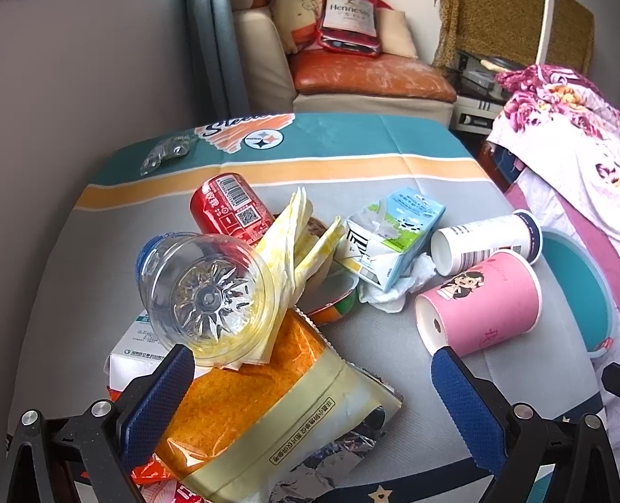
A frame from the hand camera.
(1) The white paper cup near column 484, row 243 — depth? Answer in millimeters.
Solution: About 223mm
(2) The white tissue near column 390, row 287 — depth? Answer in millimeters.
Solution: About 202mm
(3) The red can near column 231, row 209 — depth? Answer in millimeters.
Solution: About 221mm
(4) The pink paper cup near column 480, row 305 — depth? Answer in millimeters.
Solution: About 169mm
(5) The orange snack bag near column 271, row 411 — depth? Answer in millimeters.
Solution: About 120mm
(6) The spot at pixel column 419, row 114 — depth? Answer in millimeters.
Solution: About 987mm
